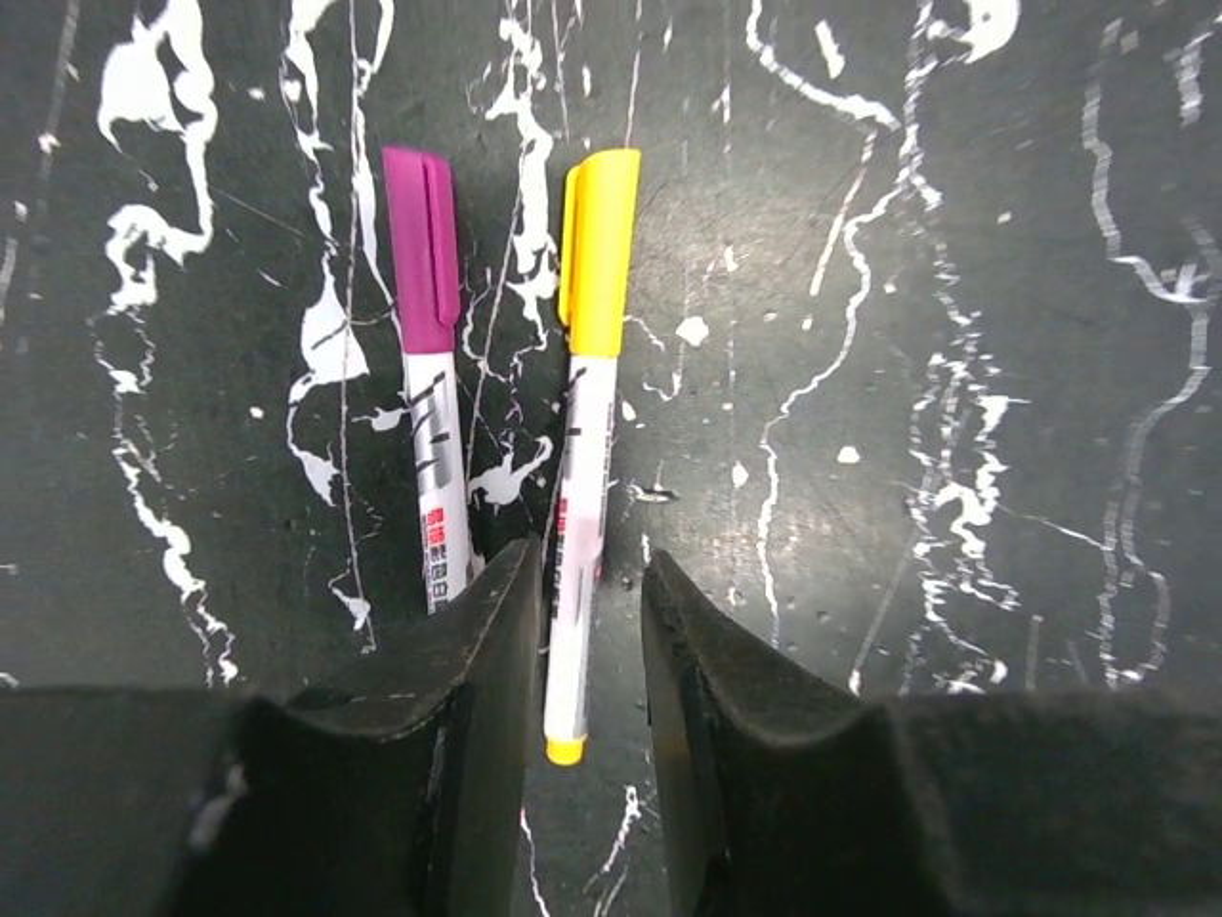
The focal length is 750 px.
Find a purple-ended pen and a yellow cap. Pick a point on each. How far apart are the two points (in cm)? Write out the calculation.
Purple-ended pen: at (417, 176), depth ≈ 14.7 cm
Yellow cap: at (600, 190), depth ≈ 14.9 cm
Gap across the image ≈ 3.6 cm
Depth gap = 14.9 − 14.7 = 0.2 cm
Total distance = √(gap across the image² + depth gap²) = √(3.6² + 0.2²) = 3.6 cm
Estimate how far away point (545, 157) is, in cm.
15.8
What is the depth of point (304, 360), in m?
0.164
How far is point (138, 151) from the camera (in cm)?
15.2
